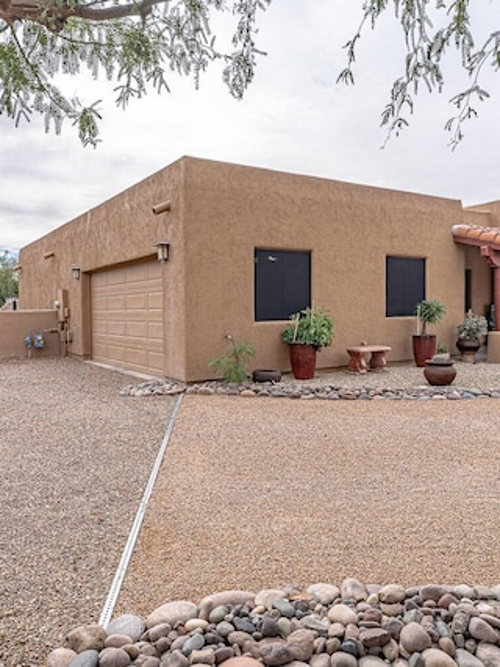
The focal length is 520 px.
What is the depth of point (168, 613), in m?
2.31
